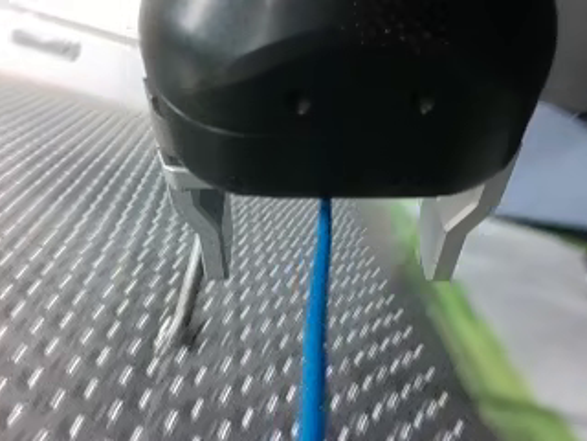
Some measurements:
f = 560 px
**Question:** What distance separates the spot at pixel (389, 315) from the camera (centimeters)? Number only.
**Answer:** 34.4

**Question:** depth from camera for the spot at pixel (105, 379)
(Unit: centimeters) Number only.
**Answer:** 21.1

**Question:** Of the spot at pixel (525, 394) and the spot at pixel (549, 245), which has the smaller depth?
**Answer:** spot at pixel (525, 394)

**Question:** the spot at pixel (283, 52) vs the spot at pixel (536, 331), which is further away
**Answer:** spot at pixel (536, 331)

